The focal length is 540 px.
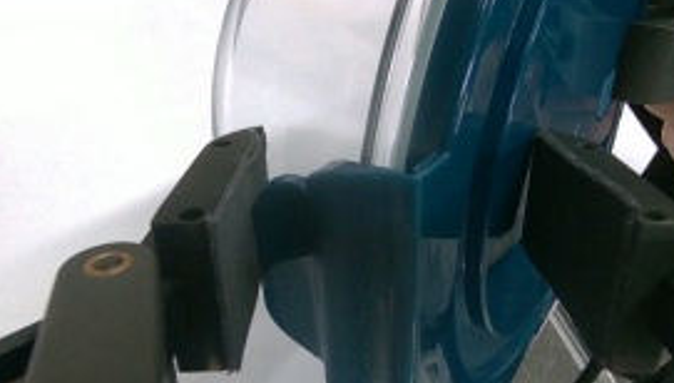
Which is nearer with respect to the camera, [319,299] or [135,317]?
[135,317]

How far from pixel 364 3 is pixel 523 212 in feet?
0.189

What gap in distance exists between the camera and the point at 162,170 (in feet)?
0.644

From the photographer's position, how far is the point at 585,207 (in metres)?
0.090

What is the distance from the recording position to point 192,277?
0.080 metres

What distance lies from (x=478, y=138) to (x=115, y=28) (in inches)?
6.60

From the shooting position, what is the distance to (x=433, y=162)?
0.280 ft

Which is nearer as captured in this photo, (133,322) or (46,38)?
(133,322)

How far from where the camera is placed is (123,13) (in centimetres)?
21.4

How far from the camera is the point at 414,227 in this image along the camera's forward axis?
84 mm

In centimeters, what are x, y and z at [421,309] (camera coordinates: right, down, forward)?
(1.5, 2.1, 9.6)

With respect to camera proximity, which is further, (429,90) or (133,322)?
(429,90)

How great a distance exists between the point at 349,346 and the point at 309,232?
0.022m

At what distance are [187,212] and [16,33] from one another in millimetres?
146

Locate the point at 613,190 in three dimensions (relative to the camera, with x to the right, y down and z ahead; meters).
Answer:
(0.044, 0.000, 0.083)

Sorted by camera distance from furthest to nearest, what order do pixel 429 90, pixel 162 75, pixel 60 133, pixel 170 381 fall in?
pixel 162 75
pixel 60 133
pixel 429 90
pixel 170 381

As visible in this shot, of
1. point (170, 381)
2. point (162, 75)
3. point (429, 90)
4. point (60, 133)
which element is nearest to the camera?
point (170, 381)

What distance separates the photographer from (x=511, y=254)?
4.99 inches

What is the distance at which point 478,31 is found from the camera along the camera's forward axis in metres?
0.083

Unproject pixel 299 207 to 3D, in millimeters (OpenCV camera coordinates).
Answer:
(-6, 3, 95)

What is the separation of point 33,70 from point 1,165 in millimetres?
37

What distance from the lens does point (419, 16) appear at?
0.284 feet

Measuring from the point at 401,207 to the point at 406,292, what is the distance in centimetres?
1.5
